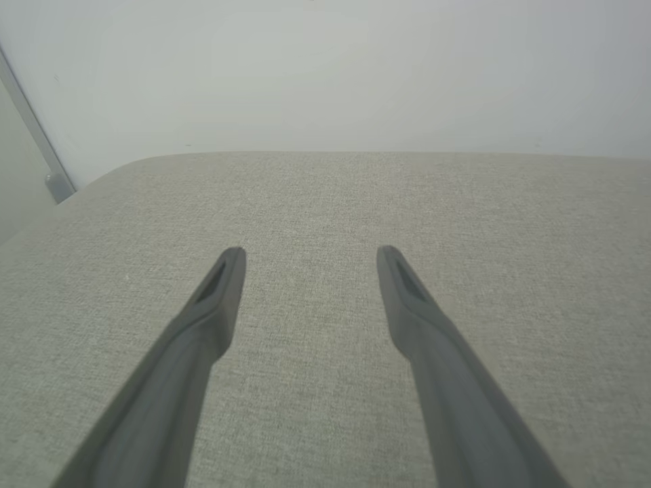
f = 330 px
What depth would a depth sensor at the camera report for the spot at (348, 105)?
56.2 cm.
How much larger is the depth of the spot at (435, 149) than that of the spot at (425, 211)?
30.6 cm.
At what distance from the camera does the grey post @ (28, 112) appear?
64.9 cm.
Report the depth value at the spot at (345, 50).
50.8 cm.
